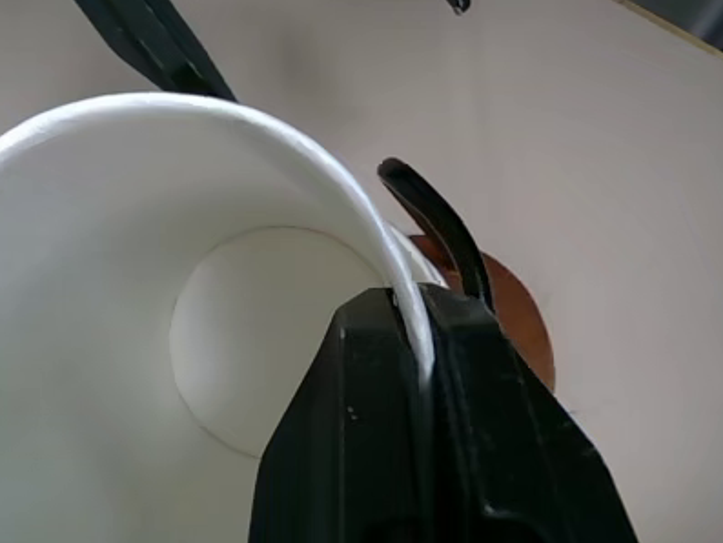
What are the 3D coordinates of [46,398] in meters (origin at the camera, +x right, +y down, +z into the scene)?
(-0.051, 0.021, 0.115)

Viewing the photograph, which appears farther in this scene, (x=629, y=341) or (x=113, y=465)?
(x=629, y=341)

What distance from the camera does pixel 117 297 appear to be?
133mm

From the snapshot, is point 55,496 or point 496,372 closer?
point 496,372

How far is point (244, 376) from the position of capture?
15.3cm

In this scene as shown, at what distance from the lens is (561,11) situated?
0.29 meters

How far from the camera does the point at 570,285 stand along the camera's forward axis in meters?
0.27

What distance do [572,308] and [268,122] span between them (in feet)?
0.71

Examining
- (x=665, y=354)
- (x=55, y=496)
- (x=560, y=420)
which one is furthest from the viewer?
(x=665, y=354)

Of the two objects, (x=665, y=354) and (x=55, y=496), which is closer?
(x=55, y=496)

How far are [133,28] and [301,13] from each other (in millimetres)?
174

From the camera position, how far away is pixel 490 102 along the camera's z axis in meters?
0.29

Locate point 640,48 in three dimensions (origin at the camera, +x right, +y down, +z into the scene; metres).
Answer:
(0.108, -0.087, 0.280)

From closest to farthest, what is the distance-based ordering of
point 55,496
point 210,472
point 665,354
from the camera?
1. point 55,496
2. point 210,472
3. point 665,354

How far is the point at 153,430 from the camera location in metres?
0.14

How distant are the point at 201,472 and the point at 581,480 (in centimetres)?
9.8

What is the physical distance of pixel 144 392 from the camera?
0.14 m

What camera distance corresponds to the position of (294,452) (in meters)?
0.07

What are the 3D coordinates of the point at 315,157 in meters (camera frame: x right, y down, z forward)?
(-0.005, -0.012, 0.077)

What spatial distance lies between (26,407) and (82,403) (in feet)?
0.06

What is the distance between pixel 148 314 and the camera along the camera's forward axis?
145mm

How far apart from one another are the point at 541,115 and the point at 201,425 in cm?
19.3
